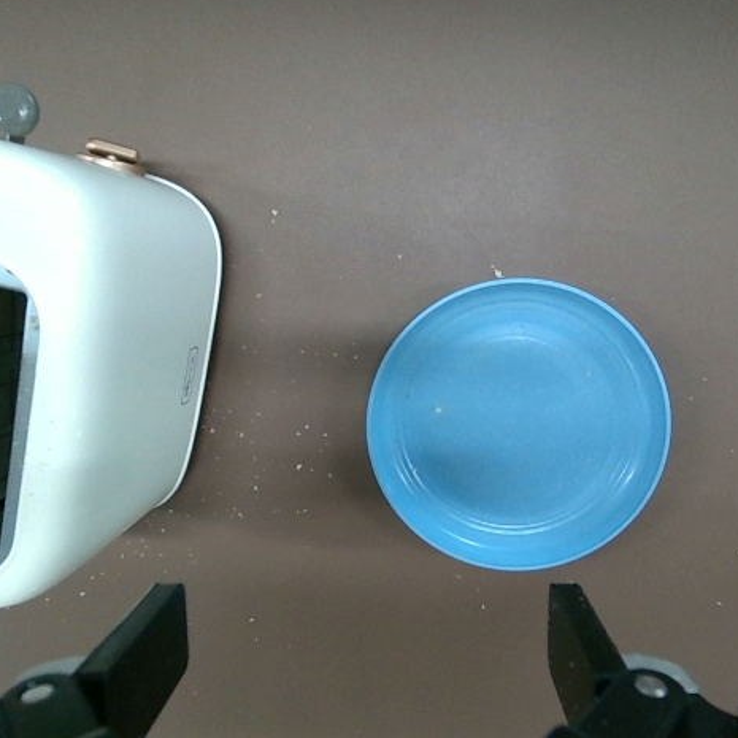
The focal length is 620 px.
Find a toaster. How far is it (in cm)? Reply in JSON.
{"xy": [59, 273], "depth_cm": 26.5}
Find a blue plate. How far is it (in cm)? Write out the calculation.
Position in the image: (521, 405)
Edge pixels: (367, 424), (670, 424)
Size in the image = 670 - 367 = 303 px
Physical size: about 19.9 cm
Distance from the camera = focal length * physical size / size in the image = 620 * 19.9 / 303 = 40.7 cm
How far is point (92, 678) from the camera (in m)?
0.114
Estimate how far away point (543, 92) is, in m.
0.393
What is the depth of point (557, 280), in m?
0.413
